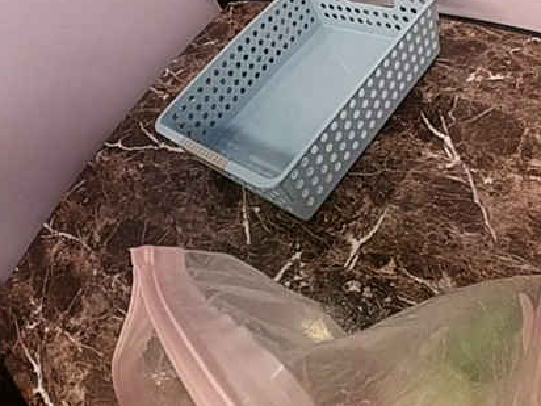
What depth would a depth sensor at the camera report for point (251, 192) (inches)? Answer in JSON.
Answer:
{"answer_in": 19.6}
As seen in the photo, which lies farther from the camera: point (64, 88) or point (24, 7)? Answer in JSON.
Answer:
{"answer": "point (64, 88)"}
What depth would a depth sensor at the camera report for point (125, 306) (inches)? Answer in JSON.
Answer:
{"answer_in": 19.1}
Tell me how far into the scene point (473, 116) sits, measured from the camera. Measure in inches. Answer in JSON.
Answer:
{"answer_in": 16.9}
